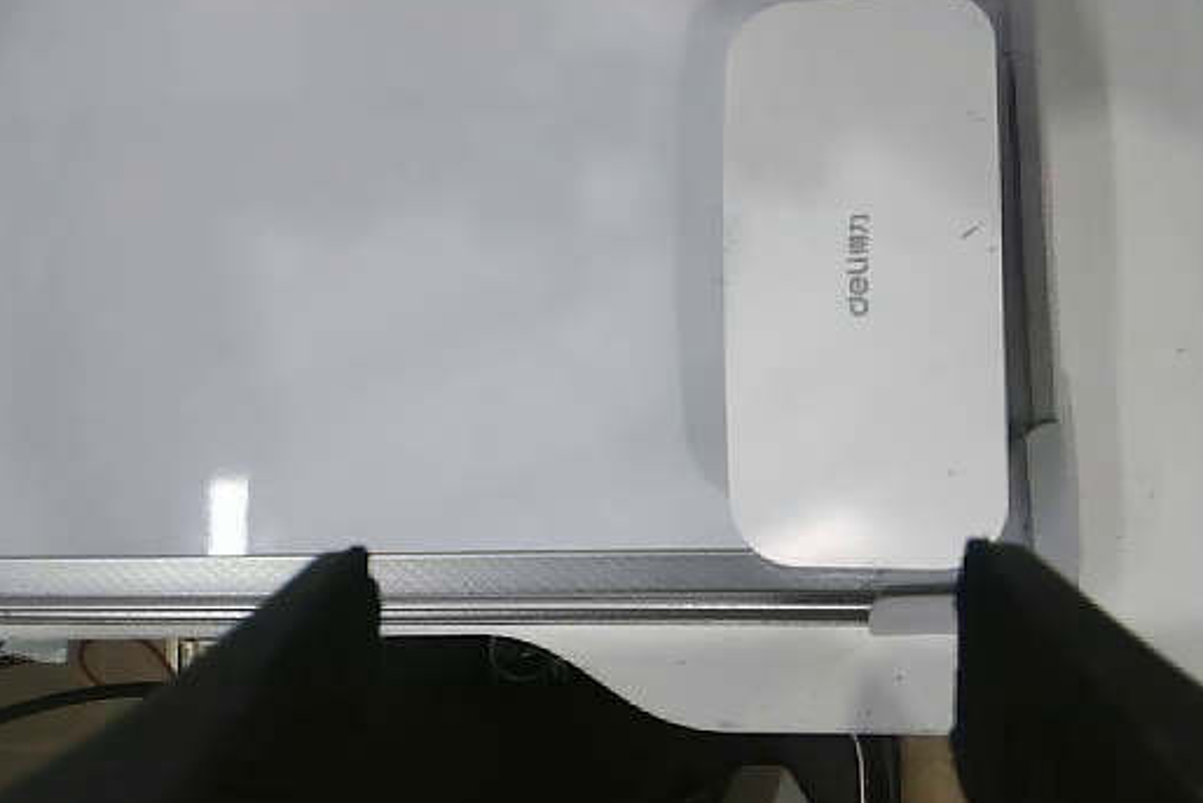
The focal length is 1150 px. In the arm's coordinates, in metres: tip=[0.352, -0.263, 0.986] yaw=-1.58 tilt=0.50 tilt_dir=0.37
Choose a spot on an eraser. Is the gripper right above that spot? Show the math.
Eraser: at (867, 284)
Spot straight below the gripper: (777, 514)
Error right in the image: about 0.022 m
Error up in the image: about 0.052 m
Image right, in the arm's axes = (cos(yaw), sin(yaw)) = (cos(-1.58), sin(-1.58)) = (-0.009, -1.000)
Image up, in the arm's axes = (-sin(yaw), cos(yaw)) = (1.000, -0.009)
Move = error right * image right + error up * image up = 0.022 * (-0.009, -1.000) + 0.052 * (1.000, -0.009) = (0.052, -0.022) m
Goal = tip + move = (0.352, -0.263) + (0.052, -0.022) = (0.404, -0.285) m
Length of the move = sqrt(0.052^2 + (-0.022)^2) = 0.056 m
Lined up (within 0.02 m)? 0.056 >= 0.02, so no
